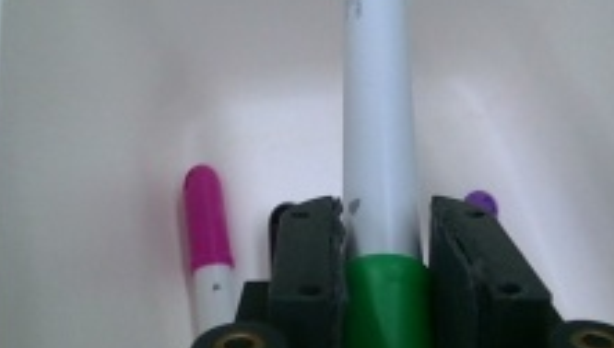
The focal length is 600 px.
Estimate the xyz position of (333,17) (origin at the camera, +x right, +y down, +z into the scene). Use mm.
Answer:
(11, -64, 252)

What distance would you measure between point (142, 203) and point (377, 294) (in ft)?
0.504

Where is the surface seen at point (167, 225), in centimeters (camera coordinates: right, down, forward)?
(-5.6, 2.1, 24.4)

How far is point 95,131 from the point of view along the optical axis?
176 millimetres

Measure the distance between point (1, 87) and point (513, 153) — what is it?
21.7 centimetres

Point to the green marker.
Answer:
(380,150)

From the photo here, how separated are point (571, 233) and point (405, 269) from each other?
184 mm

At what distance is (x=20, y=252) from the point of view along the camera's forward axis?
0.107 meters

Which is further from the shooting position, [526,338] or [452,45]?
[452,45]

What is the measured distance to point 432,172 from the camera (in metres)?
0.268

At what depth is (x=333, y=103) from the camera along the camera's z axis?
281 millimetres

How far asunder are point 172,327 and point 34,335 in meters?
0.116

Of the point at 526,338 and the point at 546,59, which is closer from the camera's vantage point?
the point at 526,338

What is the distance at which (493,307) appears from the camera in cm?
6.9

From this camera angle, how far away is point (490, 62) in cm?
27.2

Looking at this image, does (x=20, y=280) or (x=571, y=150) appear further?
(x=571, y=150)

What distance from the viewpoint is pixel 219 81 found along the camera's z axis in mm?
265

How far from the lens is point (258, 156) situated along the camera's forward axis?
10.60 inches
